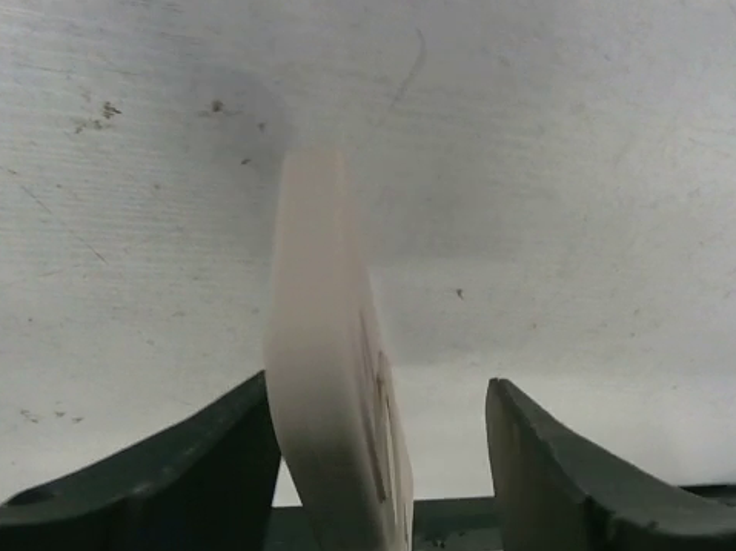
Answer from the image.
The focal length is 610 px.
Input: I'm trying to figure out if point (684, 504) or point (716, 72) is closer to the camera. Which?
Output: point (684, 504)
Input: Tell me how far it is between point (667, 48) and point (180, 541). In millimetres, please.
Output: 147
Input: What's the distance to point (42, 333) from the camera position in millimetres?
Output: 202
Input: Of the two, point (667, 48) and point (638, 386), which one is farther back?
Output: point (638, 386)
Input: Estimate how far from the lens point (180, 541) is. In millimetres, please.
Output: 82
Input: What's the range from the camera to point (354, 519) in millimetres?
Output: 104
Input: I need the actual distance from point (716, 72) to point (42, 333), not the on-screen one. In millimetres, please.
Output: 214
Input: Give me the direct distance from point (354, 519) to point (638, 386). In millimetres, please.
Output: 229
